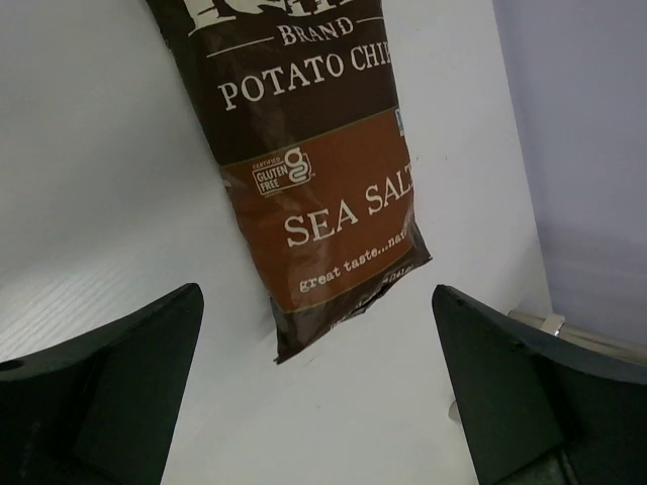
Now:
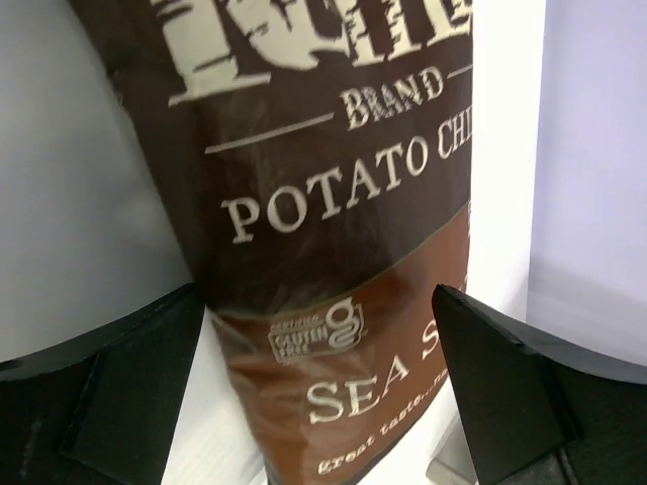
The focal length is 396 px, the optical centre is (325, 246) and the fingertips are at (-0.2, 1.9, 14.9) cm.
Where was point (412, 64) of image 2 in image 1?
[330, 15]
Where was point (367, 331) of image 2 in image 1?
[315, 174]
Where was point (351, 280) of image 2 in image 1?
[298, 136]
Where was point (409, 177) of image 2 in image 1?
[331, 77]
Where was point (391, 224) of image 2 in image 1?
[322, 105]
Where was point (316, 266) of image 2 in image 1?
[274, 124]
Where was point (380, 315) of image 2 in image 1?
[323, 165]
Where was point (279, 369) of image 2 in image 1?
[263, 202]
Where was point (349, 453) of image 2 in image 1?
[320, 276]
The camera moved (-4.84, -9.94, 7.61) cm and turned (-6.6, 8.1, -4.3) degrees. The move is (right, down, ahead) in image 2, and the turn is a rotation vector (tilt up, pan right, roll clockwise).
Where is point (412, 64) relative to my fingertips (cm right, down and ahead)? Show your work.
Same point in image 1: (330, 15)
Lens distortion: small
With the camera's turn undone = (330, 15) rotated by (6.6, -8.1, 4.3) degrees = (293, -53)
Shift in x = 293 - 412 = -119 px
Pixels from centre = 293 - 325 = -32 px
Depth = (focal length * move right - pixels from centre * move ahead) / shift = (396 * (-4.84) - (-32) * 7.61) / (-119) = (-1916.64 - (-243.52)) / (-119) = -1673.12 / (-119) = 14.1 cm
Right of the camera ~ 3.2 cm
Down from the camera ~ -6.6 cm
From the fingertips = (right, down, depth) - fingertips = (3.2, -6.6, 14.1) - (-0.2, 1.9, 14.9) = (3.4, -8.5, -0.8) cm
If I closed now, would that point be between the fingertips? no
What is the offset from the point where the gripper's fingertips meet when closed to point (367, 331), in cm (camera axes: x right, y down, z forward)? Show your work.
Same point in image 1: (315, 174)
Lens distortion: small
With the camera's turn undone = (315, 174) rotated by (6.6, -8.1, 4.3) degrees = (265, 122)
Shift in y = 122 - 331 = -209 px
Pixels from centre = 122 - 246 = -124 px
Depth = (focal length * move down - pixels from centre * move ahead) / shift = (396 * (-9.94) - (-124) * 7.61) / (-209) = (-3936.24 - (-943.64)) / (-209) = -2992.6 / (-209) = 14.3 cm
Right of the camera = (x - centre x) * depth / focal length = (367 - 325) * 14.3 / 396 = 1.5 cm
Down from the camera = (y - centre y) * depth / focal length = (331 - 246) * 14.3 / 396 = 3.1 cm
From the fingertips = (right, down, depth) - fingertips = (1.5, 3.1, 14.3) - (-0.2, 1.9, 14.9) = (1.7, 1.2, -0.6) cm
If I closed now, would that point be between the fingertips? yes
